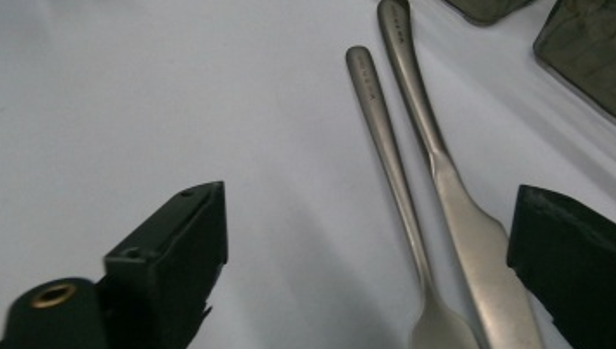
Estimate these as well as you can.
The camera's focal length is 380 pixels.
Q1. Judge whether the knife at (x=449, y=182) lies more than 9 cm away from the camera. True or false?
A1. true

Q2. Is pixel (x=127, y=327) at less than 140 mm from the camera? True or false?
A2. true

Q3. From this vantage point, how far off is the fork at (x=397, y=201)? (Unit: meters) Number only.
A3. 0.150

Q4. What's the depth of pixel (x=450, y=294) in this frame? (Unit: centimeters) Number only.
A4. 13.0

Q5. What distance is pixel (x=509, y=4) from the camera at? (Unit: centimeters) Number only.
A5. 18.6

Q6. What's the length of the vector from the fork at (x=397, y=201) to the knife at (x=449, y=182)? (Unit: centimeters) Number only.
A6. 2.3

